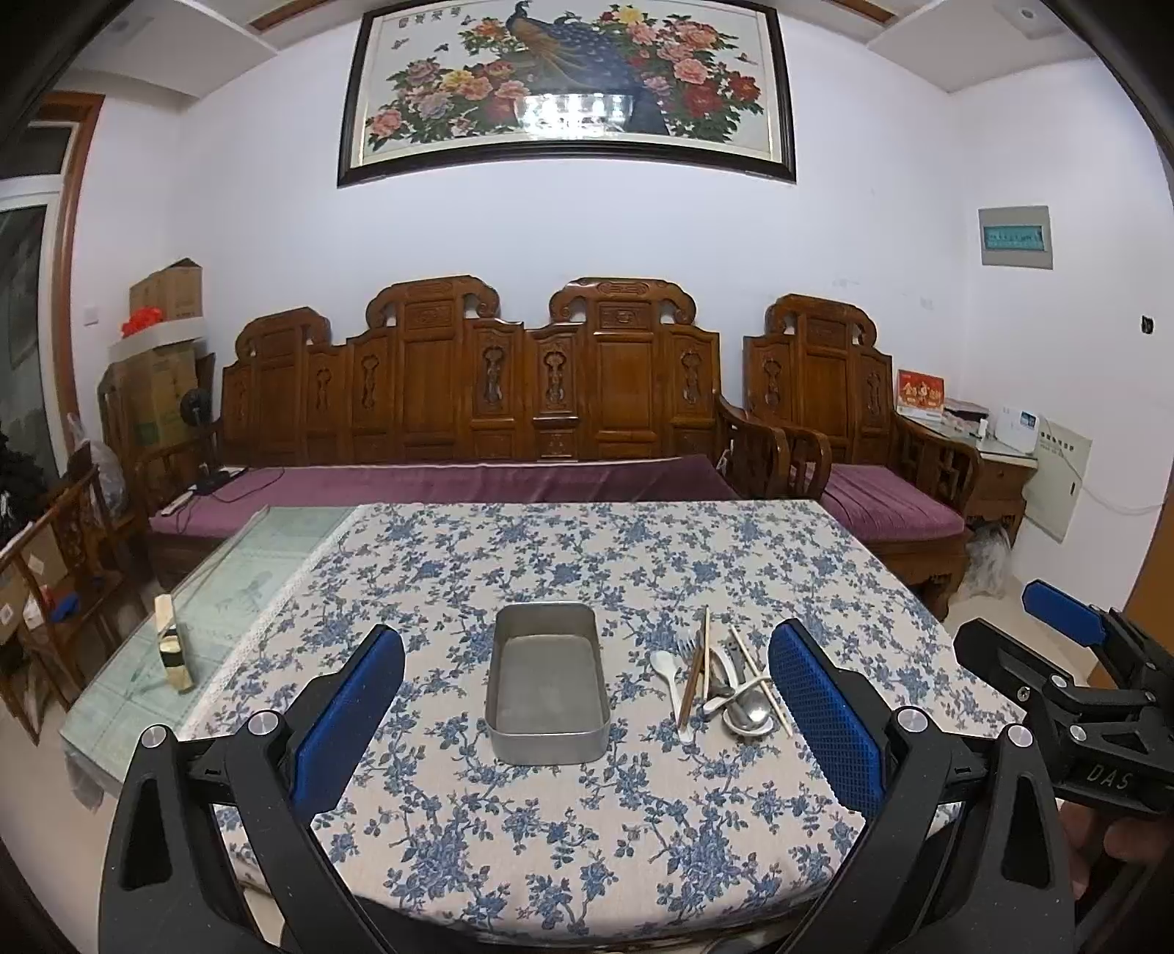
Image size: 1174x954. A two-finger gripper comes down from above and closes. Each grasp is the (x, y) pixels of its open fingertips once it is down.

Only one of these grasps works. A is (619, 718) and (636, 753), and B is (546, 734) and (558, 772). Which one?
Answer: B

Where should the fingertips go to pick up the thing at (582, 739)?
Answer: [[557, 732], [569, 775]]

